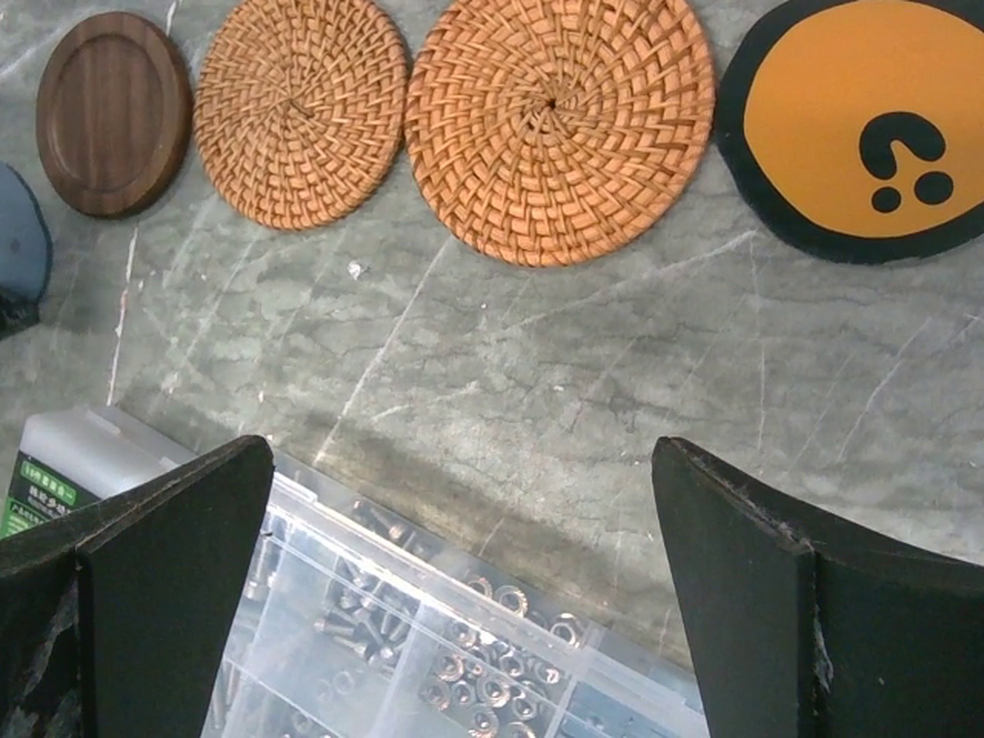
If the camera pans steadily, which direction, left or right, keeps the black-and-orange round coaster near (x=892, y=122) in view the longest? right
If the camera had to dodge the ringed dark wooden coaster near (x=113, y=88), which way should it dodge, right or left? right
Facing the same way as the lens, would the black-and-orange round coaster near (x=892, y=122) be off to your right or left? right
